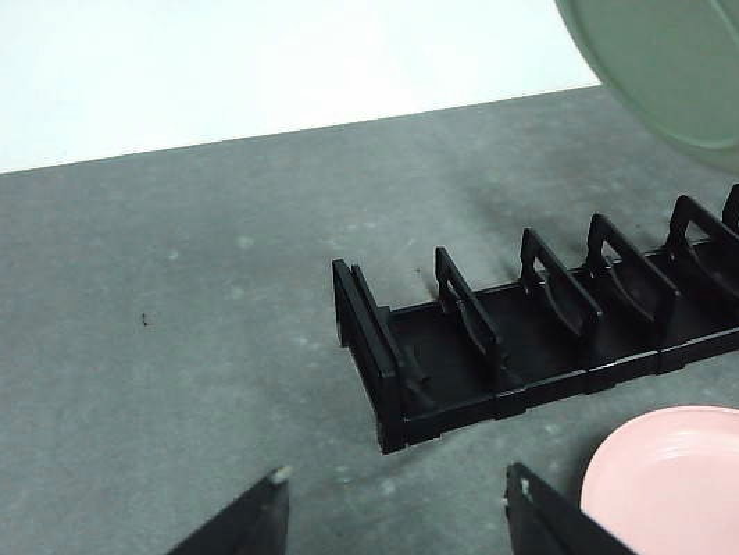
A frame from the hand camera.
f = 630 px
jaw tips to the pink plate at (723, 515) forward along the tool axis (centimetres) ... 21.9
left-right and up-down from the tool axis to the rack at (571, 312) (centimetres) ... 12.6 right and 7.6 down
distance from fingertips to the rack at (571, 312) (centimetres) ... 36.7
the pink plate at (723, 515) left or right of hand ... right
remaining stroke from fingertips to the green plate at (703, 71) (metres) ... 0.168
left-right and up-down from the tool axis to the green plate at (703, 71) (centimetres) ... 12.0 right and 8.1 up
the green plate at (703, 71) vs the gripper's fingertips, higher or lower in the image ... higher
